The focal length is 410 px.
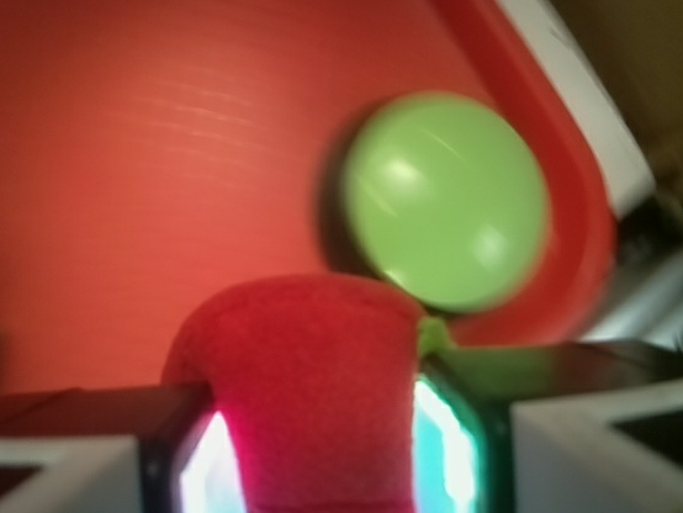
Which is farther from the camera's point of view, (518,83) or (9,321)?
(518,83)

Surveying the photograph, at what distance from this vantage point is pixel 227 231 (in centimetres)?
15.7

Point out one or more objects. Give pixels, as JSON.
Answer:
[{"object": "red plush ball", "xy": [300, 396]}]

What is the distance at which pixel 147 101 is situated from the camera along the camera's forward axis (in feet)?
0.507

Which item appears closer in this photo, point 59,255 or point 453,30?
point 59,255

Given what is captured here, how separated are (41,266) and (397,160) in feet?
0.449

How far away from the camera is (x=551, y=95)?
6.81 inches

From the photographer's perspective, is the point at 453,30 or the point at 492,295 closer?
the point at 492,295

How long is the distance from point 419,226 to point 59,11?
0.166 meters

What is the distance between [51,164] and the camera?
146mm

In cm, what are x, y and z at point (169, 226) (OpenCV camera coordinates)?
(-6.6, -1.2, 15.3)

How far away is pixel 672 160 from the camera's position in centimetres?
19.9

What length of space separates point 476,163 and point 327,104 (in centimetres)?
6.6

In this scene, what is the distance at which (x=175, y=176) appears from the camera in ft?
0.508

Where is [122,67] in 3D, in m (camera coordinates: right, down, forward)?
(-0.086, -0.075, 0.154)

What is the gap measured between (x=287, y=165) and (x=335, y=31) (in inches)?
2.46

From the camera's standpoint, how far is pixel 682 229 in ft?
0.627

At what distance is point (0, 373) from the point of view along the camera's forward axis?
13.6 centimetres
